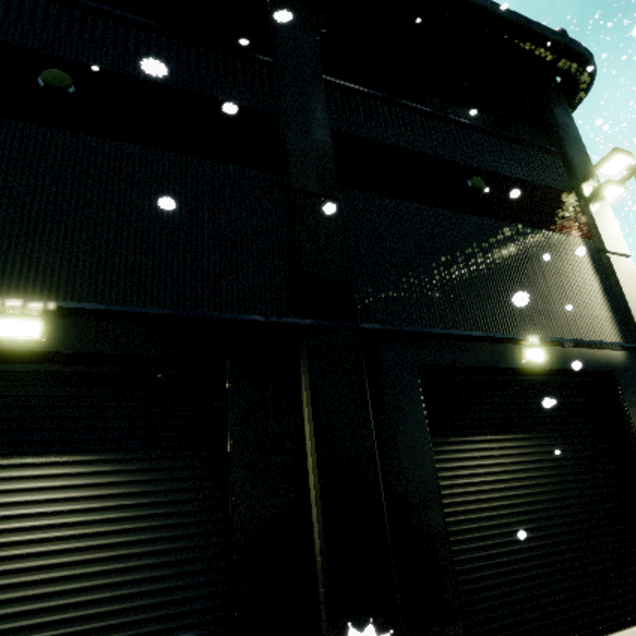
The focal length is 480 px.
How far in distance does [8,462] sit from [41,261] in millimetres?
2484

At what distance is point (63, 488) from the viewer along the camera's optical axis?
19.1 feet

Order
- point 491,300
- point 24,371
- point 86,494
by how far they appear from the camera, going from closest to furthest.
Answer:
1. point 86,494
2. point 24,371
3. point 491,300

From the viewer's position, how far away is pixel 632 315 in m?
10.3

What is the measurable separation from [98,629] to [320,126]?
840 centimetres

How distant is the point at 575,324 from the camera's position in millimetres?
9752

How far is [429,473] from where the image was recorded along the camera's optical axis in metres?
7.04

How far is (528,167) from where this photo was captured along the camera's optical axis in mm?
11799

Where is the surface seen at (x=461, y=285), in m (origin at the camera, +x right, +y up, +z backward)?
(2.83, 0.62, -9.06)

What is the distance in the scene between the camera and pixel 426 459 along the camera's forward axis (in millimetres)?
7130

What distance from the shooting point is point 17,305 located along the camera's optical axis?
6025 mm

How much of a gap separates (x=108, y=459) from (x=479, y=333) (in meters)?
6.03

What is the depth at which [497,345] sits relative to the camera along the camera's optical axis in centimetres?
869

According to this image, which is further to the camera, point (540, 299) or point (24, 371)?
point (540, 299)

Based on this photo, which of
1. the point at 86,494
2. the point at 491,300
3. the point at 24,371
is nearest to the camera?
the point at 86,494

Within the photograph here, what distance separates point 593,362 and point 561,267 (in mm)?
2322

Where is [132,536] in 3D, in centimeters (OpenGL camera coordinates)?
(-211, -256, -580)

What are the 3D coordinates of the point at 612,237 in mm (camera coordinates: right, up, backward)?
(7481, 2024, -11419)

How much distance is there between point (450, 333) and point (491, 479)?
255 centimetres

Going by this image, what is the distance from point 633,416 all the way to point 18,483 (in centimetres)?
1040

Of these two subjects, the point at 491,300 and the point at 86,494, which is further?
the point at 491,300

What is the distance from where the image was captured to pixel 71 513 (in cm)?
572
